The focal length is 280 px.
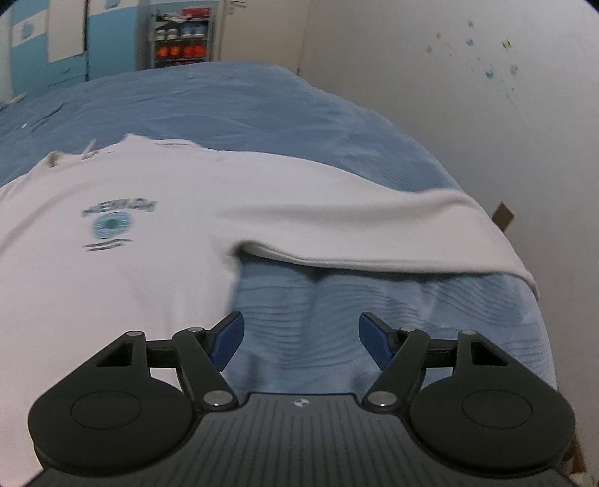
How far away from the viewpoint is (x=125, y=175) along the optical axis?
0.301m

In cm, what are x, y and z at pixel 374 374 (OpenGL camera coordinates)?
(5.5, -9.0, -19.1)

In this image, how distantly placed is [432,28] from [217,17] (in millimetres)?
1714

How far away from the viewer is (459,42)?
2.994 ft

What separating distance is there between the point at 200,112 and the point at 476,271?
0.514 m

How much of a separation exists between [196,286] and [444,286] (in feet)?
0.712

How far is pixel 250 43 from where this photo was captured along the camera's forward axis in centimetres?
198.4

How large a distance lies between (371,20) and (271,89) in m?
1.482

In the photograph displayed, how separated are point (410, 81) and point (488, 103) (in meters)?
0.528

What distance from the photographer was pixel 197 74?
2.442ft

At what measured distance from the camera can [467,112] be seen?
1016mm

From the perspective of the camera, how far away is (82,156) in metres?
0.328

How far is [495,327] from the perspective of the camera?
0.662 feet

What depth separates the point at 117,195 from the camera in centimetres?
27.5

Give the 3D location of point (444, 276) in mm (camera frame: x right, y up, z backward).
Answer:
(138, -23, -247)

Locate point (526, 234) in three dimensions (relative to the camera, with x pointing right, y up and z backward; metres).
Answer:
(0.877, 0.068, -0.840)

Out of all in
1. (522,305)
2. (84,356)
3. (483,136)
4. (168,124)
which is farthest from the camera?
(483,136)

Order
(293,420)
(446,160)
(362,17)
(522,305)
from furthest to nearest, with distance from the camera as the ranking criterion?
(362,17), (446,160), (522,305), (293,420)

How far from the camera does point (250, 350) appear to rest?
0.603 ft

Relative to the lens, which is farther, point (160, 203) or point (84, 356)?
point (160, 203)

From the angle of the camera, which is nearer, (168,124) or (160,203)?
(160,203)

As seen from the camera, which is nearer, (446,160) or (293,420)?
(293,420)

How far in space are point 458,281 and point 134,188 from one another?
1.186 ft
